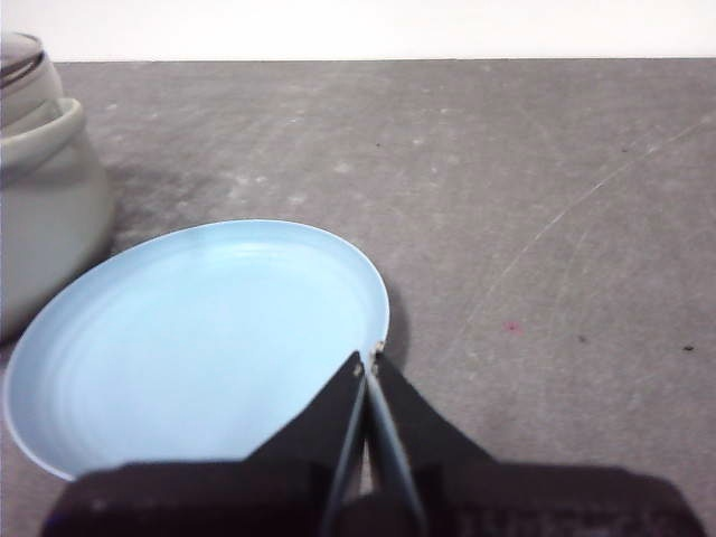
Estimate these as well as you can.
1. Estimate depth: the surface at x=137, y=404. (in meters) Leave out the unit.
0.265
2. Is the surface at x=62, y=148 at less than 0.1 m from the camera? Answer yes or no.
No
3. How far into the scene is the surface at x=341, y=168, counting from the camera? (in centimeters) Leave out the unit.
46.8
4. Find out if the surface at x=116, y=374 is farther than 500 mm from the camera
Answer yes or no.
No
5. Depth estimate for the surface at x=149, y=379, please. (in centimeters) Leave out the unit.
27.7
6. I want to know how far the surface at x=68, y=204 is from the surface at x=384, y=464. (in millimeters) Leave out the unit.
282
